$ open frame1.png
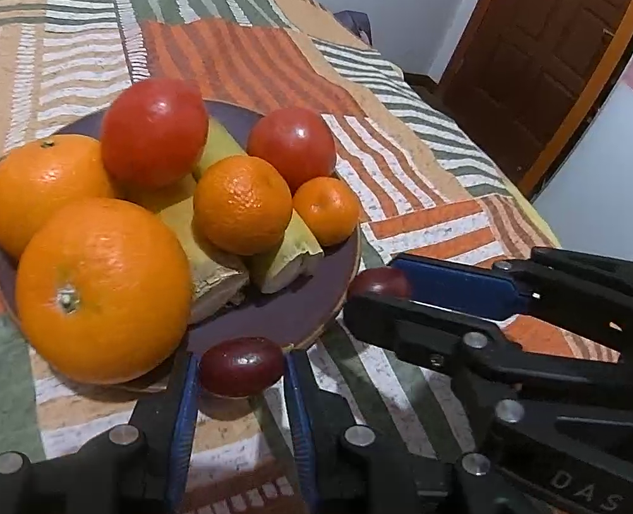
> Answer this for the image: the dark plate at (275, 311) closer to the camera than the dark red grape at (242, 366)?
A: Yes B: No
B
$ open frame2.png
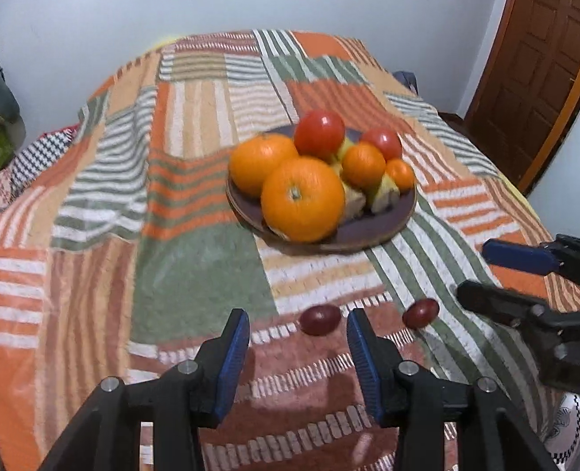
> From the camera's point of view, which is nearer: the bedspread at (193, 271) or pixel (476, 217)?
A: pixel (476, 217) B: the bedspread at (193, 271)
B
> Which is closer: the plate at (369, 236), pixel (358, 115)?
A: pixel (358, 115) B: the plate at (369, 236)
B
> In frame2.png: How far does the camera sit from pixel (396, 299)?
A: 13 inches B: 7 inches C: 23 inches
B
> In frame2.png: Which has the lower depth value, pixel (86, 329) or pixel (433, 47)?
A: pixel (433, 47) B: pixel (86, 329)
B
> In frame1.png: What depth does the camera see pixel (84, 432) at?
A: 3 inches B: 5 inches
B
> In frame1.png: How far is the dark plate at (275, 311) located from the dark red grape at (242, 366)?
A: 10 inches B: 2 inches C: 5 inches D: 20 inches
B
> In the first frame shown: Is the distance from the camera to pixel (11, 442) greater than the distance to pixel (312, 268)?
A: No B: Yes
A
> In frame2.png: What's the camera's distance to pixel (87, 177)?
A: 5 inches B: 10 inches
B
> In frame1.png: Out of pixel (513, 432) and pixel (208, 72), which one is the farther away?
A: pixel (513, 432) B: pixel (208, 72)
B
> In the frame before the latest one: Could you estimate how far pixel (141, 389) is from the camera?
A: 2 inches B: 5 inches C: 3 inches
B
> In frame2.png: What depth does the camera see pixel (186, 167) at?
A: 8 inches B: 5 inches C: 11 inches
C
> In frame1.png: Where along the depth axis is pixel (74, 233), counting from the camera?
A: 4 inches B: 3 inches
A
